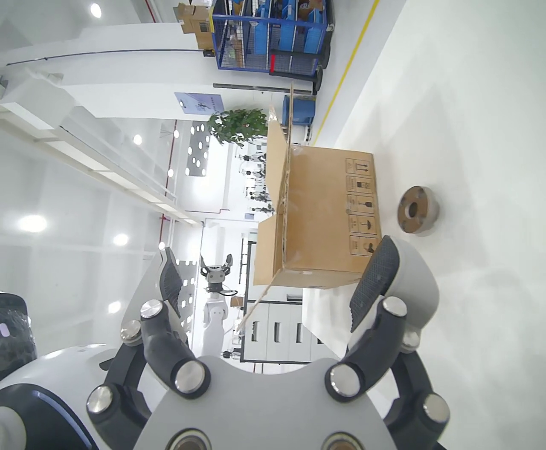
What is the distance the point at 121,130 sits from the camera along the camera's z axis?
485.8 cm

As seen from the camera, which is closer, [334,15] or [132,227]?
[334,15]

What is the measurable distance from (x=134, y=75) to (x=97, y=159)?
1905mm

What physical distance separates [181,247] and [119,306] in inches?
92.87

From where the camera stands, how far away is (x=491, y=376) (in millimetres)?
163

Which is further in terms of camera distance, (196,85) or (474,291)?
(196,85)

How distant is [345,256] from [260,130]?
3.539 metres

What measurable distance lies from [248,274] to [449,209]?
44.23 inches

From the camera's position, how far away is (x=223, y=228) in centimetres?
688.3

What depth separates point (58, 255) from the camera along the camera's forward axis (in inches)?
146.18

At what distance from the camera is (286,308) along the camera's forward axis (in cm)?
122.1

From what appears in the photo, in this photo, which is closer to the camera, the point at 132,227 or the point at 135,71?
the point at 135,71

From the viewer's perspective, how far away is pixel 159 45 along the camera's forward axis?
9.683ft

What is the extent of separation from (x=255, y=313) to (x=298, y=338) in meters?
0.280

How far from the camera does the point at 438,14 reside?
222mm

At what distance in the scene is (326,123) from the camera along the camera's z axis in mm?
2857

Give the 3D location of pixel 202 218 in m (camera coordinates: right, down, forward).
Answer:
(-2.278, -0.253, 6.919)

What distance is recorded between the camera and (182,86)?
2.966 meters

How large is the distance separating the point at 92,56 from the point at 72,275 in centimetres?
391.5

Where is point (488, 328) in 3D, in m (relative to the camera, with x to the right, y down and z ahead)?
(0.189, 0.087, 0.172)

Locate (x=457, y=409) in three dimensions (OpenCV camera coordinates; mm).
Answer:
(182, 177, 190)

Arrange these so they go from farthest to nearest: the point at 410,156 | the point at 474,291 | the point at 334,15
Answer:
the point at 334,15 > the point at 410,156 > the point at 474,291

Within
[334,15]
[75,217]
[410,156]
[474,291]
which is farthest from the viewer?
[75,217]
